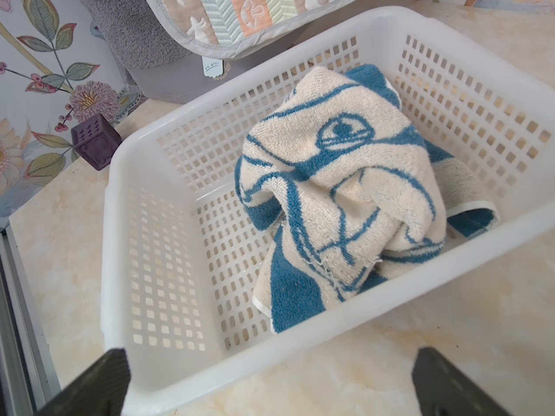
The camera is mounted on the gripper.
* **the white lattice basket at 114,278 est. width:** 35cm
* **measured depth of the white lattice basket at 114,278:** 23cm
